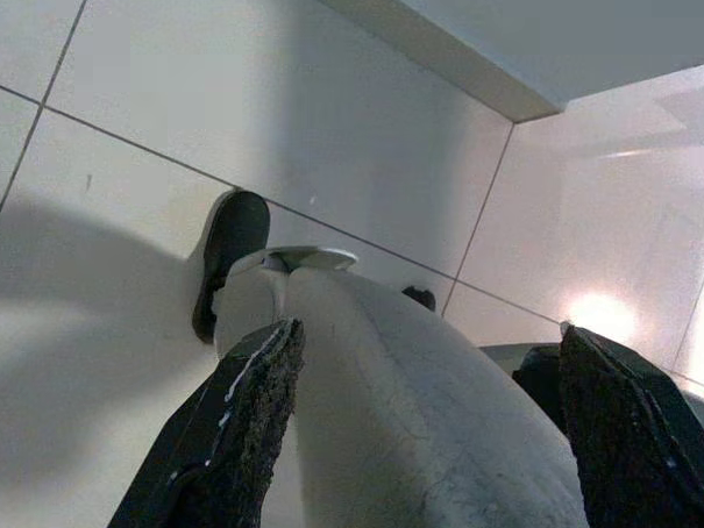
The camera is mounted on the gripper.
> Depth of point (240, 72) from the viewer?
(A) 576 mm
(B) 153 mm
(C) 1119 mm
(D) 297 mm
A
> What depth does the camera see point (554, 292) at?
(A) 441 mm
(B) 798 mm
B
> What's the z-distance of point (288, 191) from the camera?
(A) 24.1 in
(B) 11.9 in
A
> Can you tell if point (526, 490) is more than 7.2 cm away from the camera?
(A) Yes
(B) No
A
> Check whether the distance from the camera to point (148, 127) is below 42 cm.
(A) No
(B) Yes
A
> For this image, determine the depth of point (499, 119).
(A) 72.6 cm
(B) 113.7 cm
A
